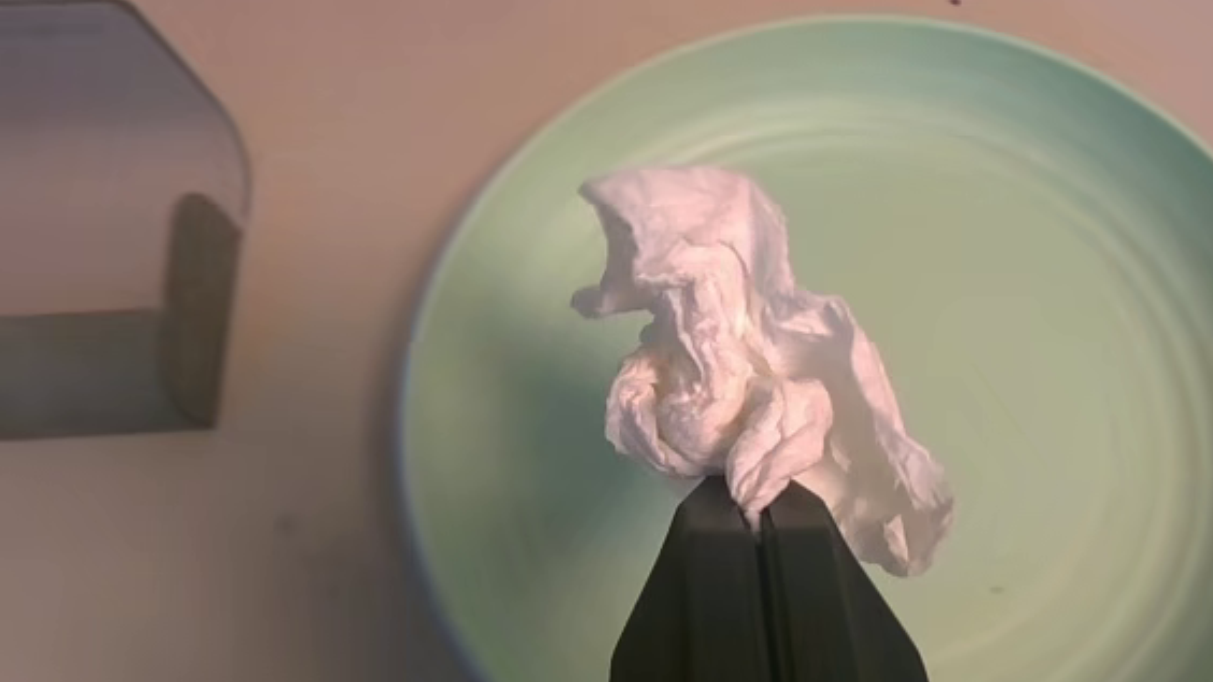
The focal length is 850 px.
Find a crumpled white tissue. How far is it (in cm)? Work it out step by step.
Position in the image: (740, 373)
Edge pixels: (638, 459), (847, 312)
Size in pixels = sqrt((847 - 638)^2 + (459 - 312)^2) = 256 px
Actual size: about 3.7 cm
Distance = focal length * actual size / size in pixels = 850 * 3.7 / 256 = 12.3 cm
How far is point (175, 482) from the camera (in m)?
0.205
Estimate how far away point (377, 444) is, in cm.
20.8
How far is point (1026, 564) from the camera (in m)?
0.190
